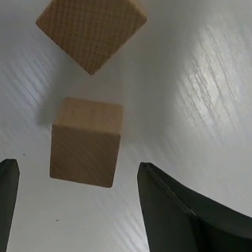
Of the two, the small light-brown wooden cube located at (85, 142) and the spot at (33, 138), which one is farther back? The spot at (33, 138) sits farther back.
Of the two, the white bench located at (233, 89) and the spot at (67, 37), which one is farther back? The white bench located at (233, 89) sits farther back.
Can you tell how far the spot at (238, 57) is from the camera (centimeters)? Estimated at 14.6 centimeters.
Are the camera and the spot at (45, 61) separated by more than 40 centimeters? Nope.
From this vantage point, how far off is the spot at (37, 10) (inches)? Around 5.4 inches.
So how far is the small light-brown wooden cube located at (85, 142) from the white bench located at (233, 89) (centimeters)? 7.4 centimeters
